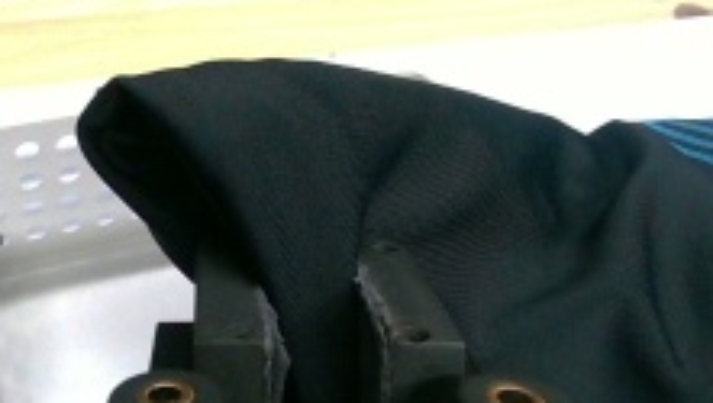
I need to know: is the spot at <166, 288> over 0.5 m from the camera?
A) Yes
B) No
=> B
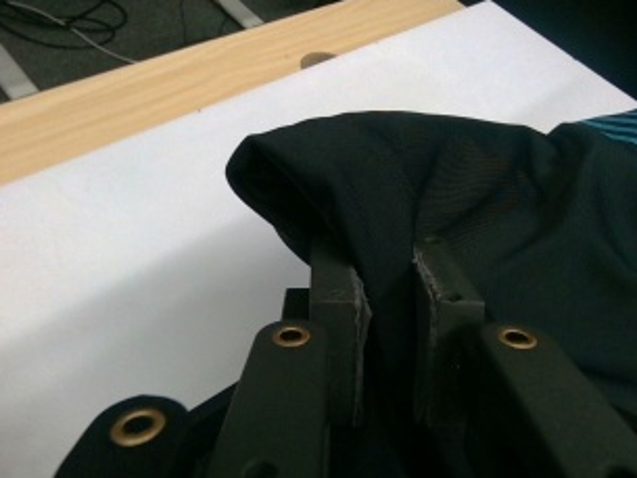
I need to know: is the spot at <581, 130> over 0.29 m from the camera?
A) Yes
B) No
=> B
